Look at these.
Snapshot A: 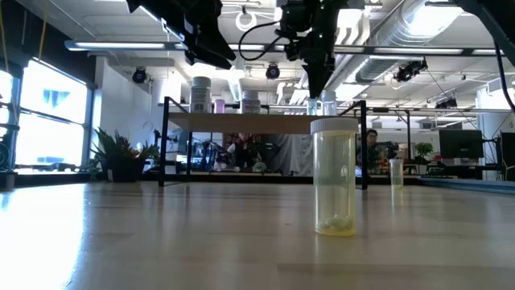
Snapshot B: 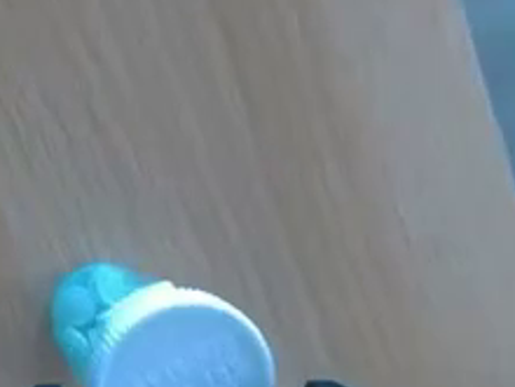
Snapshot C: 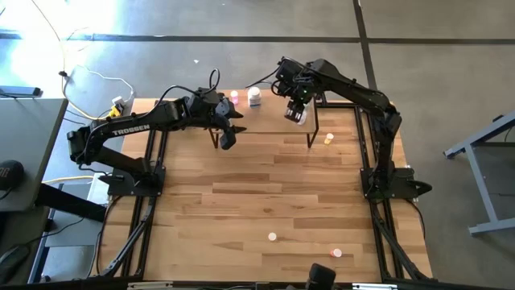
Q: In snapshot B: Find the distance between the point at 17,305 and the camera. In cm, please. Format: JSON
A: {"result_cm": 15.3}
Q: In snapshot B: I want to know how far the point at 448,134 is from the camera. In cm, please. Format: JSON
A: {"result_cm": 19.2}
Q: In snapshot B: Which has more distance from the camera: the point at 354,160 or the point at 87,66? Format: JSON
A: {"result": "point at 354,160"}
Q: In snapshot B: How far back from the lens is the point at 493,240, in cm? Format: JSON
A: {"result_cm": 19.9}
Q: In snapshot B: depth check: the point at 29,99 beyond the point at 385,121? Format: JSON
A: {"result": false}
